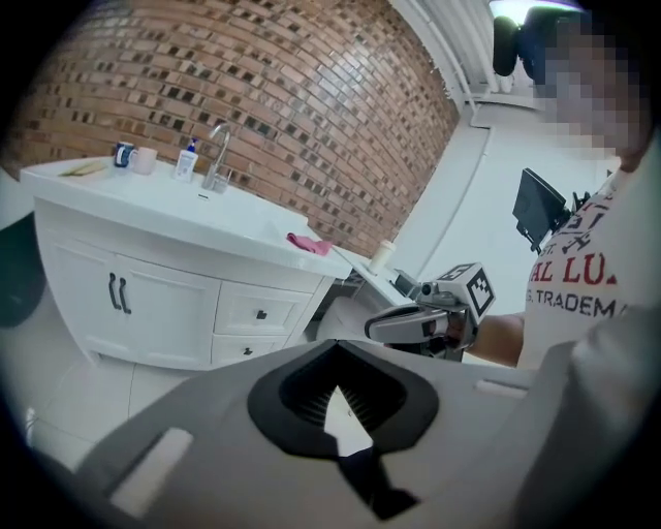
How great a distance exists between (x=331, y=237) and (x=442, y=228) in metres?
1.03

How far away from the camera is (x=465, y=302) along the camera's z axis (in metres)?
0.16

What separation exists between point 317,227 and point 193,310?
0.92 meters

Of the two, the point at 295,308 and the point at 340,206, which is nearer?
the point at 295,308

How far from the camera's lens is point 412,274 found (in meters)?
1.35

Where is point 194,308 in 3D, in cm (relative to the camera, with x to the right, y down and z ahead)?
(-40.1, 13.3, 34.7)

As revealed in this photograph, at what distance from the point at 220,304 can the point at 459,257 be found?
1552mm

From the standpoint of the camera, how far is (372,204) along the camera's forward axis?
126.4 centimetres

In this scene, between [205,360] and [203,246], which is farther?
[205,360]

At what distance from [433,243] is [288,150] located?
1.37m

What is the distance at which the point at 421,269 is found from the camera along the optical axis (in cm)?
130.4

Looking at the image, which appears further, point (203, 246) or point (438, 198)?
point (438, 198)

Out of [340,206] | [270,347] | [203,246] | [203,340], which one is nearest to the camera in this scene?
[203,246]

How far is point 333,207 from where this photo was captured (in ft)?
3.64

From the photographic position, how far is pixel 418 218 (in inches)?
57.61

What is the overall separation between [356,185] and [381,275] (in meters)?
0.70

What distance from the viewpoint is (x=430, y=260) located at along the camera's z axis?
127.3 cm

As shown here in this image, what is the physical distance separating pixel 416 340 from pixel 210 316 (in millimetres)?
528

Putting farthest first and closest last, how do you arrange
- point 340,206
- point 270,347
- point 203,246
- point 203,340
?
point 340,206 → point 270,347 → point 203,340 → point 203,246

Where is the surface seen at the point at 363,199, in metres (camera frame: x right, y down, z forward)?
(0.228, -0.503, 1.201)

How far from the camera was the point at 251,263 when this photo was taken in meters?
0.39

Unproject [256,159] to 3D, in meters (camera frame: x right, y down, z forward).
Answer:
(-0.439, -0.576, 0.729)

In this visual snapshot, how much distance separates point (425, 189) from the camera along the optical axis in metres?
1.52
